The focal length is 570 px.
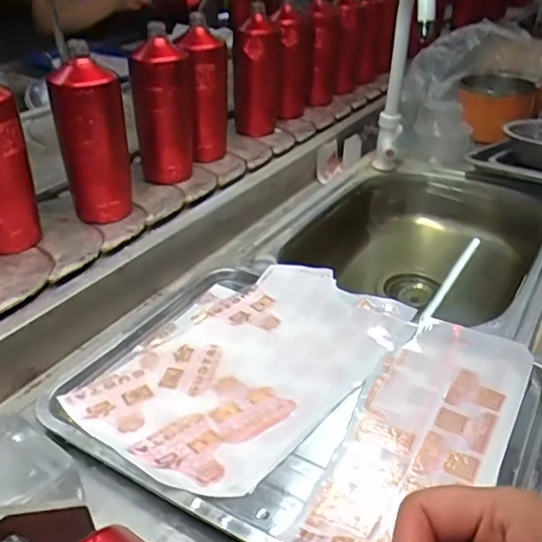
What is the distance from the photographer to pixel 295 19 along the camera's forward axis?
3.372 feet

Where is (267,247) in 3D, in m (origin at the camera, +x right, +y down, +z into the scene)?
(-0.004, -0.029, 0.716)

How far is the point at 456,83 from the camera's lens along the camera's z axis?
103.7 cm

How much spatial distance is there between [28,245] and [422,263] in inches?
21.46

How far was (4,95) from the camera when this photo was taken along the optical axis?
61.2cm

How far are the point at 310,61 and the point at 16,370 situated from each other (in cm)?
82.7

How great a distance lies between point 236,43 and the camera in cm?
95.0

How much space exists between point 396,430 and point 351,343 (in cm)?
11.4

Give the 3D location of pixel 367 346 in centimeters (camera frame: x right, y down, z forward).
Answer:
(9.4, 7.3, 54.8)

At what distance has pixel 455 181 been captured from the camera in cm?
92.7

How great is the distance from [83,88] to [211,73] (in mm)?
244

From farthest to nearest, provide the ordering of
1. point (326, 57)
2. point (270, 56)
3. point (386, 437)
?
point (326, 57) > point (270, 56) > point (386, 437)

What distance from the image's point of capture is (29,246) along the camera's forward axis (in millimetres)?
675

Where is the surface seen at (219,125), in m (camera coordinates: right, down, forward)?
(-0.082, -0.234, 0.910)

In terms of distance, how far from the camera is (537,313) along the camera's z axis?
0.60m

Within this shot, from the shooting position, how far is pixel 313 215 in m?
0.82

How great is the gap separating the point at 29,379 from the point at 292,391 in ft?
0.87

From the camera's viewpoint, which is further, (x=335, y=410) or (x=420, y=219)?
(x=420, y=219)

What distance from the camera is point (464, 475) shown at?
42.1 cm

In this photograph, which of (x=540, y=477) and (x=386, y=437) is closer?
(x=540, y=477)

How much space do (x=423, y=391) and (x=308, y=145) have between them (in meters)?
0.57

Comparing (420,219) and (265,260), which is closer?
(265,260)

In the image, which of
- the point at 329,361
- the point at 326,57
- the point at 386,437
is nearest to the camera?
the point at 386,437
